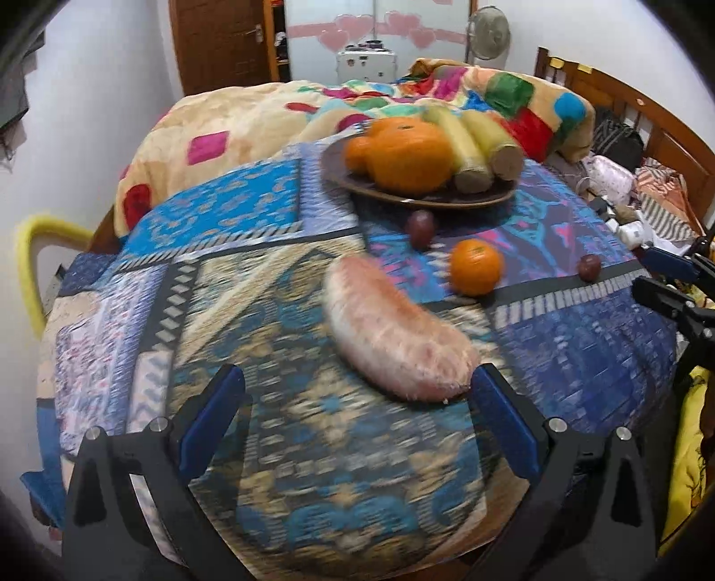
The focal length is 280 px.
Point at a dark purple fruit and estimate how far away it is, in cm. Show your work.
Location: (420, 225)
Opposite edges: (406, 230), (435, 230)
Size in pixels = 435 - 406 = 29 px
Actual size ≈ 1.9 cm
Distance from the camera = focal length × actual size / size in pixels = 280 × 1.9 / 29 = 18.3 cm
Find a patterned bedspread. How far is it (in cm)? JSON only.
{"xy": [329, 477], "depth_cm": 9.1}
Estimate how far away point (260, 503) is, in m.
0.082
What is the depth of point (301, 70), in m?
1.449
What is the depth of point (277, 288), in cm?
16.4
